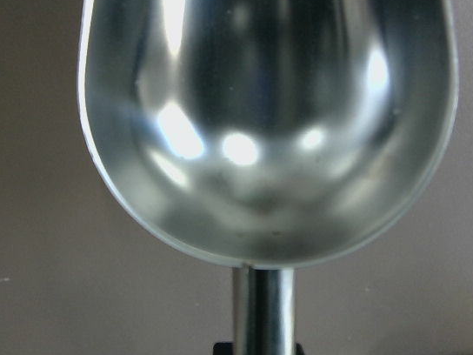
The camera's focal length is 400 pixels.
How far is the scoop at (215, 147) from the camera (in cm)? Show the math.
True size ≈ 10.7 cm
Edge pixels: (89, 147), (444, 147)
Size in pixels = 444 − 89 = 355 px
Depth = focal length × true size ÷ size in pixels = 400 × 10.7 ÷ 355 = 12.1 cm
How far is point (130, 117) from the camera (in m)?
0.12
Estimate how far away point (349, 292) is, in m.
0.23
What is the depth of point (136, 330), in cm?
22.1
